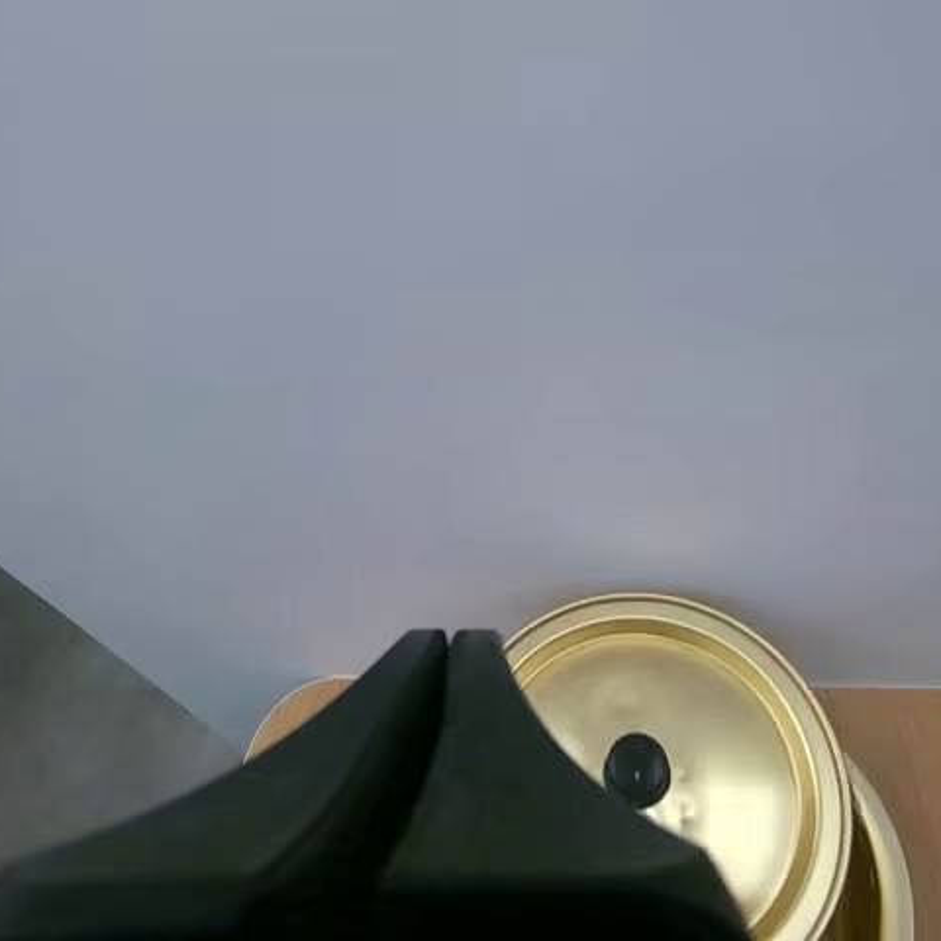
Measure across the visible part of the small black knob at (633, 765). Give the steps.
True span: about 3.0 cm
Edges: (610, 748), (666, 791)
Span in the image = sqrt((666 - 610)^2 + (791 - 748)^2) = 71 px
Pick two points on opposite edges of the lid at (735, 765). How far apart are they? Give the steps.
True span: about 15.8 cm
Edges: (570, 605), (845, 871)
Span in the image = sqrt((845 - 570)^2 + (871 - 605)^2) = 383 px
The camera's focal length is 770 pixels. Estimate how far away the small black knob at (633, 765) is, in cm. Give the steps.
Distance from the camera = focal length * true span / span in the image = 770 * 3.0 / 71 = 32.5 cm
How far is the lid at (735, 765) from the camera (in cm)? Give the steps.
Distance from the camera = focal length * true span / span in the image = 770 * 15.8 / 383 = 31.8 cm
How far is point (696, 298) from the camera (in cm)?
24.5
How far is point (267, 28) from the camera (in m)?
0.198
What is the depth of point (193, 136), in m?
0.223
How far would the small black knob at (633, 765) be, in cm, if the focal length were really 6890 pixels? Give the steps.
Distance from the camera = focal length * true span / span in the image = 6890 * 3.0 / 71 = 291.1 cm
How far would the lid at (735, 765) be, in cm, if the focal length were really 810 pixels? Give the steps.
Distance from the camera = focal length * true span / span in the image = 810 * 15.8 / 383 = 33.4 cm
